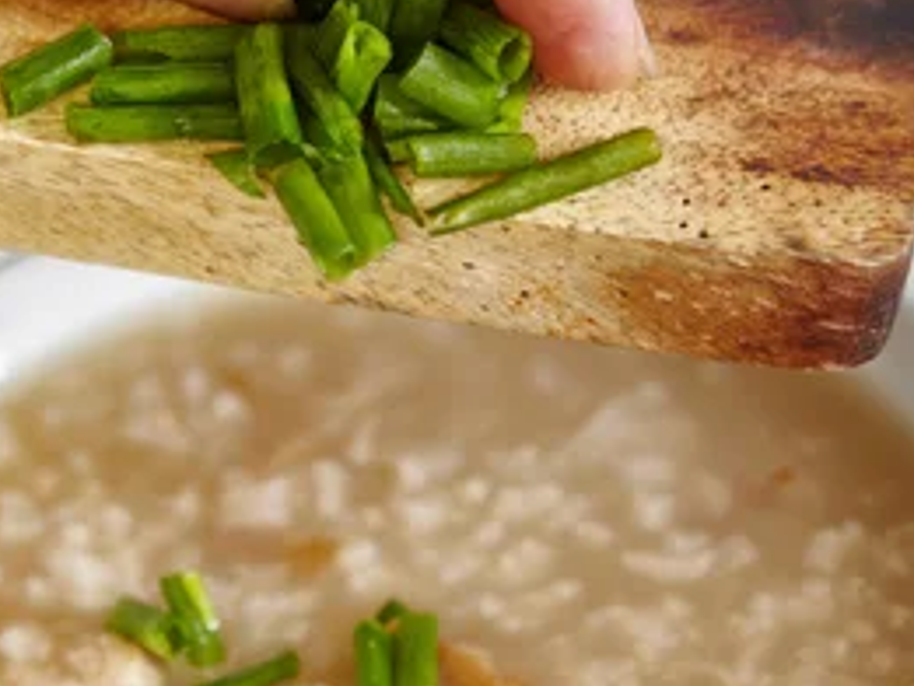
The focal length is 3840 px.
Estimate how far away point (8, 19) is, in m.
0.471
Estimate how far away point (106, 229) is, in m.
0.460
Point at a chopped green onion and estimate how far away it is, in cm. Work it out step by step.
Position in the image: (551, 180)
Endpoints: (432, 225), (660, 145)
Apparent span = √((660 − 432)² + (225 − 145)²) = 242 px
Actual span ≈ 2.8 cm
Depth = focal length × actual span ÷ apparent span = 3840 × 2.8 ÷ 242 = 44.4 cm
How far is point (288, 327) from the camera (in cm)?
53.6
